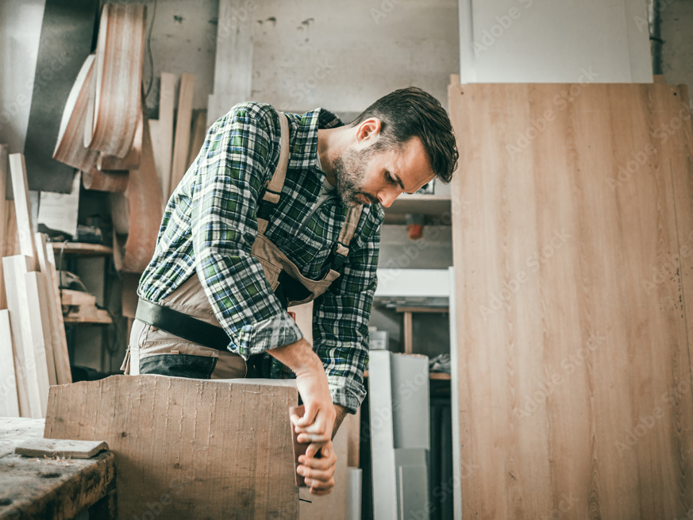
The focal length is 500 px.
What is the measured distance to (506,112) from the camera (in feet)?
8.10

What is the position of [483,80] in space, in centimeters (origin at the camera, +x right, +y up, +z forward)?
(71, 93, 261)

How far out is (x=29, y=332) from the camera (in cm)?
226

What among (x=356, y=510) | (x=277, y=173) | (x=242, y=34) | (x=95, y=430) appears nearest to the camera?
(x=95, y=430)

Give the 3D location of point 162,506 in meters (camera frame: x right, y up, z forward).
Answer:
(-0.34, -0.45, 0.91)

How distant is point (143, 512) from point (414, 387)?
1.75 m

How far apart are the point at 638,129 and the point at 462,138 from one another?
2.76 ft

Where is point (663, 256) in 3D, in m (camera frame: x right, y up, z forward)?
(1.46, 0.01, 2.34)

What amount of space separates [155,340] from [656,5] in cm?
356

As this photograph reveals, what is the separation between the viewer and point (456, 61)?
10.5 feet

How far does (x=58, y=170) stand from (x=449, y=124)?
2.26m

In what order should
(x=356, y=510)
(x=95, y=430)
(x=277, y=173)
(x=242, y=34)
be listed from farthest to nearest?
(x=242, y=34)
(x=356, y=510)
(x=277, y=173)
(x=95, y=430)

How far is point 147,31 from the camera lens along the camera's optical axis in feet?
10.3

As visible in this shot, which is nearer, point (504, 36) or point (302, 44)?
point (504, 36)

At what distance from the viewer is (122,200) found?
256 centimetres

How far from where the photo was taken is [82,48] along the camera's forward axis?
8.74 feet

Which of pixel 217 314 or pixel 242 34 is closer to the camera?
pixel 217 314

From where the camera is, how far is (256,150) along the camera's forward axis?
3.40 ft

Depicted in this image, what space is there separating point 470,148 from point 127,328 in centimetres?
212

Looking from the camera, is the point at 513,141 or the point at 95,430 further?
the point at 513,141

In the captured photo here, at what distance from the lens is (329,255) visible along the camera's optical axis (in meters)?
1.32

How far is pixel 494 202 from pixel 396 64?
130 cm

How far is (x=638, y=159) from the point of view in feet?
7.94
